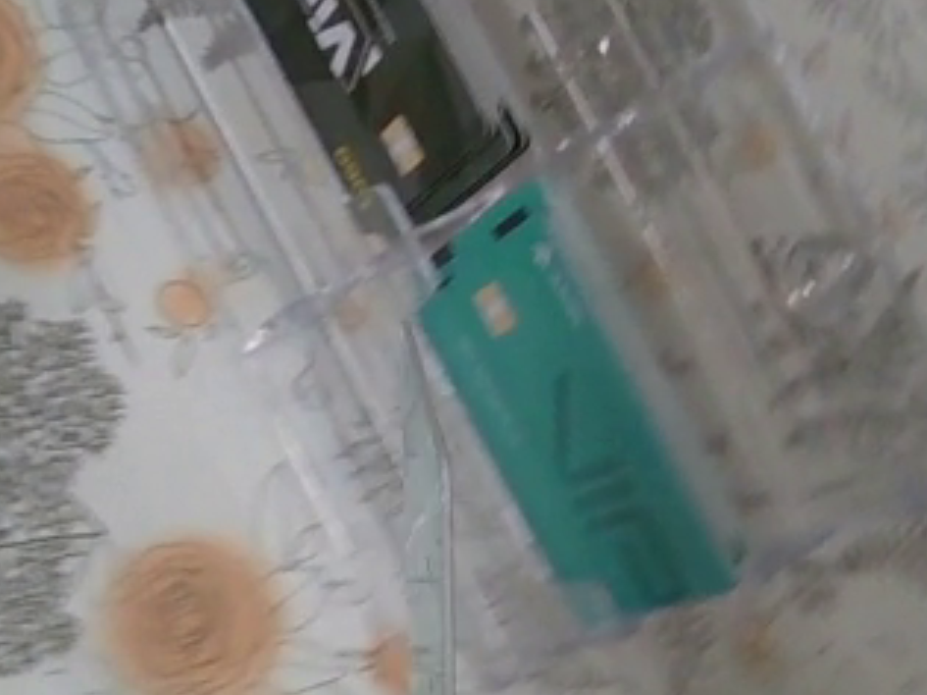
Prompt: Figure out the length of the teal credit card at (545, 384).
Response: 9.1 centimetres

